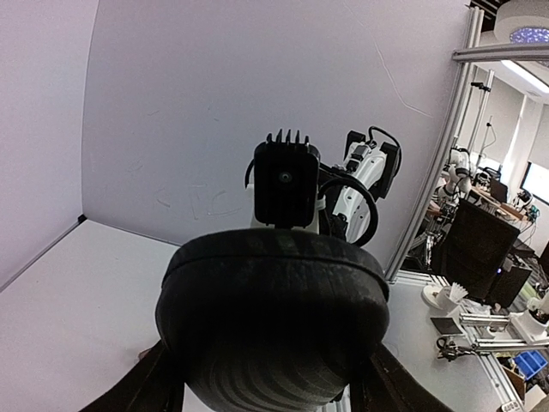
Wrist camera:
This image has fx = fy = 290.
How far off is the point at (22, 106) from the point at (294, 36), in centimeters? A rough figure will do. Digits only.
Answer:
68
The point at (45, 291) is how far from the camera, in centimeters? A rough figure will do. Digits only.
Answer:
53
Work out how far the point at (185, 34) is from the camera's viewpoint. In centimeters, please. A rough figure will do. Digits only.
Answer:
66
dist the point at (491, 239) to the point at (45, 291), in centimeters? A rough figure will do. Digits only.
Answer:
226
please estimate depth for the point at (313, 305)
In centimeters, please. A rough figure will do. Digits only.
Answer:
7
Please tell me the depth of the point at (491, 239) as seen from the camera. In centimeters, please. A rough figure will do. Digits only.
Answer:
154
